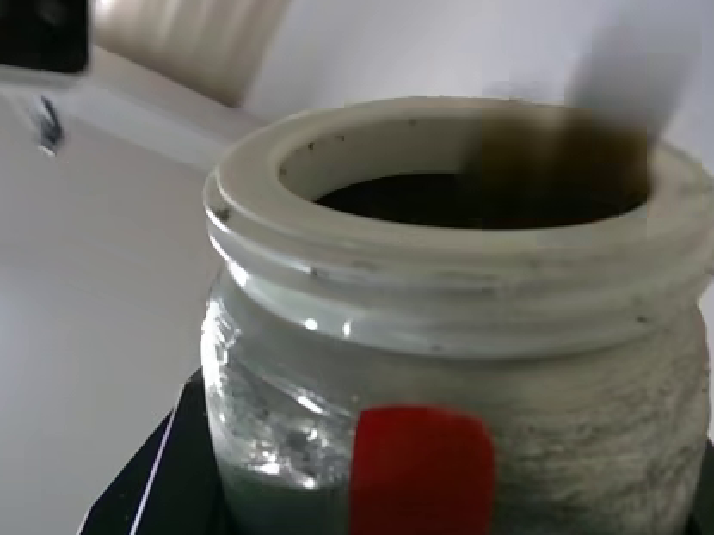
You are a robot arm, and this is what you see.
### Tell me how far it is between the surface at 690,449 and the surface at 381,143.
1.7 inches.

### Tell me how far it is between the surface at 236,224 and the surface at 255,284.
0.2 inches.

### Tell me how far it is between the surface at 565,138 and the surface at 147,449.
2.1 inches.

